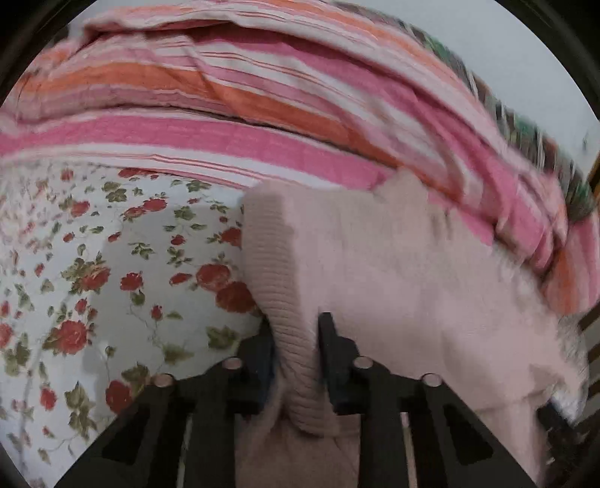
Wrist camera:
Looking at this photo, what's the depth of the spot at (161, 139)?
I'd say 7.4 inches.

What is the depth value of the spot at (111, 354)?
I'd say 3.1 inches.

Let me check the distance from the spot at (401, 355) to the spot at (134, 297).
Close to 6.4 inches.

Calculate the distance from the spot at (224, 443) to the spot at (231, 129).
Estimated: 10.6 inches.

